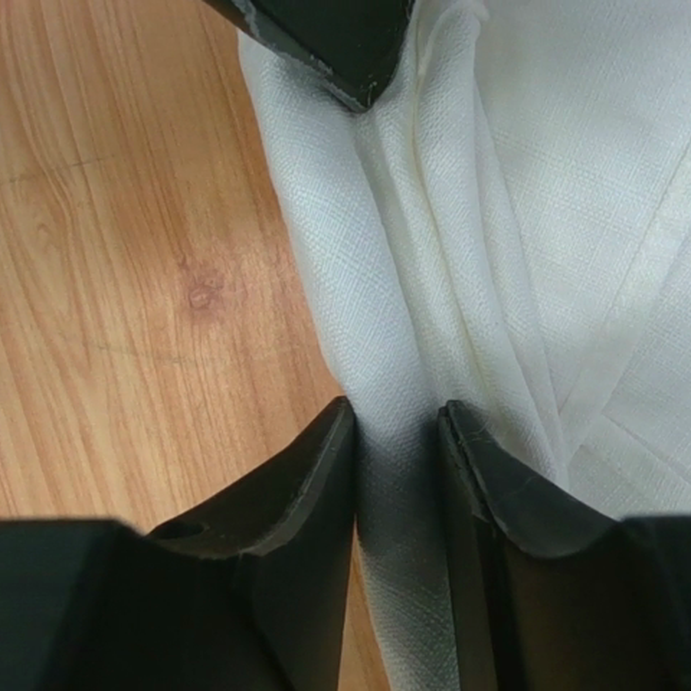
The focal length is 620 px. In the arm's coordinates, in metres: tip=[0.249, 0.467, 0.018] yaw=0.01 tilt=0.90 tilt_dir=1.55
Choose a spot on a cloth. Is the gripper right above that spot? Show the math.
Cloth: pixel (655, 223)
Spot straight below the gripper: (400, 414)
Gap right in the picture: about 0.062 m
Gap up in the picture: about 0.045 m
Picture right, in the arm's axes = (cos(yaw), sin(yaw)) = (cos(0.01), sin(0.01)) = (1.000, 0.010)
Picture up, in the arm's axes = (-sin(yaw), cos(yaw)) = (-0.010, 1.000)
Move = gap right * picture right + gap up * picture up = 0.062 * (1.000, 0.010) + 0.045 * (-0.010, 1.000) = (0.062, 0.046) m
New position = tip + move = (0.249, 0.467) + (0.062, 0.046) = (0.311, 0.513) m
Distance to move = sqrt(0.062^2 + 0.046^2) = 0.077 m
Lined up (within 0.02 m)? 0.077 >= 0.02, so no
